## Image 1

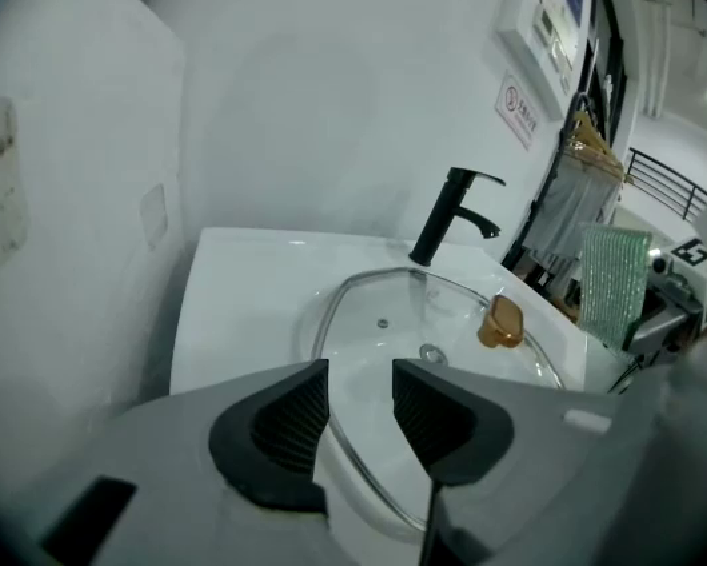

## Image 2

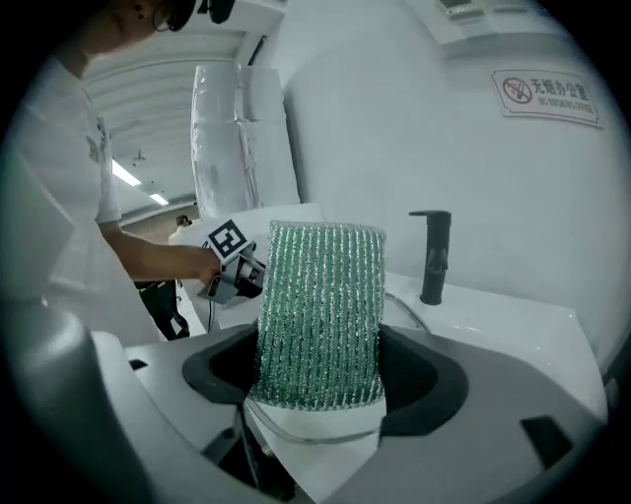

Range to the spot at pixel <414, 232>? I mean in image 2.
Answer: 33.9 cm
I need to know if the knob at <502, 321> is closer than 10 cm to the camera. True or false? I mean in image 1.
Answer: False
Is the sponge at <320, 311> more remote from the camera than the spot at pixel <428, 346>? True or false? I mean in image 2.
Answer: True
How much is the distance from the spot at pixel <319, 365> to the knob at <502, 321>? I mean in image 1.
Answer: 14.7 cm
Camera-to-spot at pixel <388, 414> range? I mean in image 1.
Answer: 14.4 cm
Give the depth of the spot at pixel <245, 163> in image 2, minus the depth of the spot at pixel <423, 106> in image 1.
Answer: 16.6 cm
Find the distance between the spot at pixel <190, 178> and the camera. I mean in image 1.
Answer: 21.0 cm
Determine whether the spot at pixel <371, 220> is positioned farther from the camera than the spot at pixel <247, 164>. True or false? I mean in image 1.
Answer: True
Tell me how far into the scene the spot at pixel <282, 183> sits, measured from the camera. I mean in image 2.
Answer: 52.4 cm
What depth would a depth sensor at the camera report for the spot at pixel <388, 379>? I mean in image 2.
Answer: 5.9 cm
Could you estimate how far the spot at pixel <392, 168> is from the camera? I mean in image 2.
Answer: 33.8 cm
